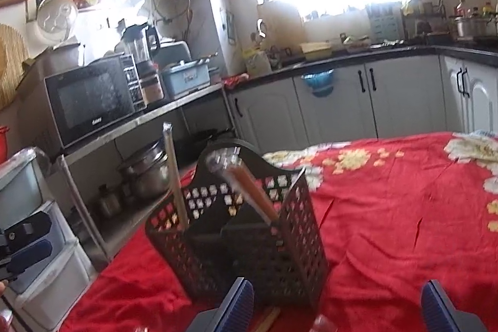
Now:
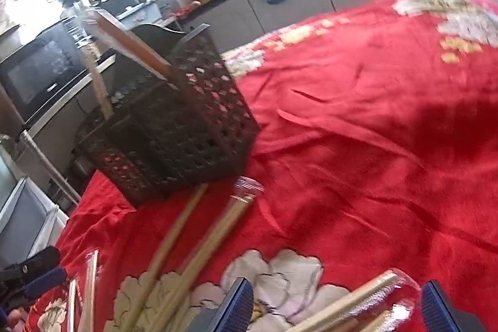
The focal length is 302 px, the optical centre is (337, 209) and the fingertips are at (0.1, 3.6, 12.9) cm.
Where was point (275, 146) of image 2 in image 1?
[349, 293]
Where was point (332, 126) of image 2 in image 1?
[401, 290]
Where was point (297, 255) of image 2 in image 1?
out of view
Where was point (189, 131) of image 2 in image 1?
[277, 266]
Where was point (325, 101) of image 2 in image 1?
[391, 256]
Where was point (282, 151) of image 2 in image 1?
[356, 301]
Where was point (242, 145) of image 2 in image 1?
[317, 283]
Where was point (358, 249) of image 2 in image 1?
out of view
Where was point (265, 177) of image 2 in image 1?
[340, 320]
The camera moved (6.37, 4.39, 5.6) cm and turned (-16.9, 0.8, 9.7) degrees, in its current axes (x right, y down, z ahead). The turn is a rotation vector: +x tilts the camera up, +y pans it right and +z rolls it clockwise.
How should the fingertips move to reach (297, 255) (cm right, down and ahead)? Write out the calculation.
In image 1: out of view, so can't triangulate
Depth by eye ≈ 17.2 cm
Right of the camera = (x − centre x) × depth / focal length = (297 − 337) × 17.2 / 302 = -2.3 cm
Down from the camera = (y − centre y) × depth / focal length = (255 − 209) × 17.2 / 302 = 2.6 cm
Offset = (right, down, depth) − fingertips = (-2.3, 2.6, 17.2) − (0.1, 3.6, 12.9) = (-2.4, -1.0, 4.3) cm
Between the fingers? no
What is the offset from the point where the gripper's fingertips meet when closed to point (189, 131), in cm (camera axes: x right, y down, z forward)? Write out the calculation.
In image 1: (277, 266)
Lens distortion: too large to triangulate
Depth by eye ≈ 21.3 cm
Right of the camera ≈ -11.7 cm
Down from the camera ≈ -6.2 cm
Offset = (right, down, depth) − fingertips = (-11.7, -6.2, 21.3) − (0.1, 3.6, 12.9) = (-11.8, -9.8, 8.4) cm
Between the fingers? no
